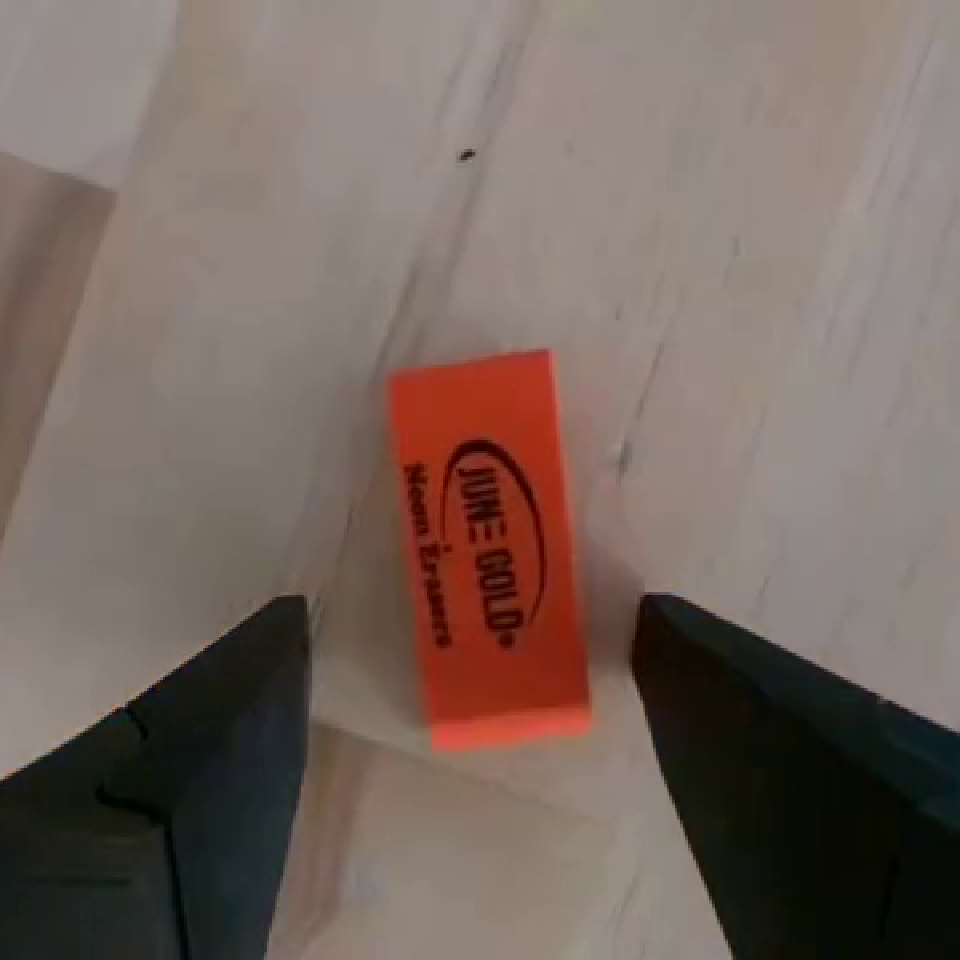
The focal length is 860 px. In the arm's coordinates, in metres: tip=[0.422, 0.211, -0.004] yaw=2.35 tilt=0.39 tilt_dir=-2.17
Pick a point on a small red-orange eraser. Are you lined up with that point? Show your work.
Small red-orange eraser: pixel (484, 577)
Where the gripper would land: (488, 626)
Offset right in the picture ≈ -0.001 m
Offset up in the picture ≈ 0.008 m
Picture right, in the arm's axes = (cos(yaw), sin(yaw)) = (cos(2.35), sin(2.35)) = (-0.703, 0.711)
Picture up, in the arm's axes = (-sin(yaw), cos(yaw)) = (-0.711, -0.703)
Move = offset right · picture right + offset up · picture up = -0.001 · (-0.703, 0.711) + 0.008 · (-0.711, -0.703) = (-0.005, -0.006) m
Target = tip + move = (0.422, 0.211) + (-0.005, -0.006) = (0.417, 0.205) m
Length of the move = √((-0.005)² + (-0.006)²) = 0.008 m
Lined up (within 0.02 m)? 0.008 < 0.02, so yes
